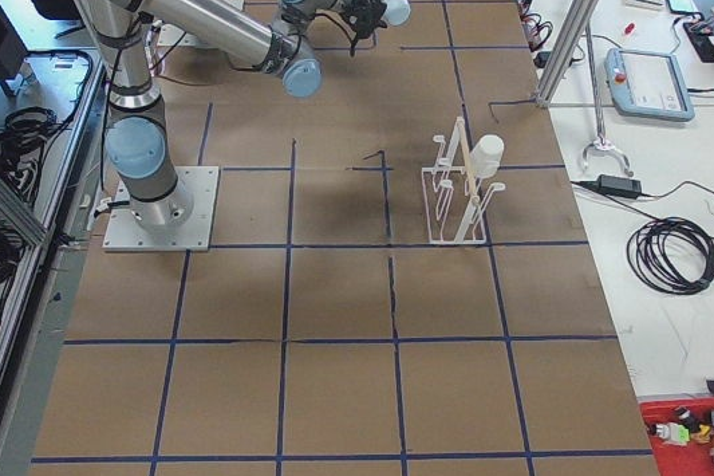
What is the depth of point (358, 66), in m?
1.499
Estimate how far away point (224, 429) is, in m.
0.975
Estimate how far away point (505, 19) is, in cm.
161.0
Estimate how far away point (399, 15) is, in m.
1.148
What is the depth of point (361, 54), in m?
1.529
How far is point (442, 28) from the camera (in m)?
1.579
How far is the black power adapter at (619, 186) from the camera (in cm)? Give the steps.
Endpoints: (598, 182), (640, 189)
Physical span ≈ 11.1 cm
Apparent span = √((640 − 598)² + (189 − 182)²) = 43 px
Focal length ≈ 490 px
Distance = focal length × physical span ÷ apparent span = 490 × 11.1 ÷ 43 = 126.5 cm
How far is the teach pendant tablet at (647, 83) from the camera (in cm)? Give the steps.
Endpoints: (608, 81), (686, 85)
Physical span ≈ 23.4 cm
Apparent span = √((686 − 608)² + (85 − 81)²) = 78 px
Distance = focal length × physical span ÷ apparent span = 490 × 23.4 ÷ 78 = 147.0 cm
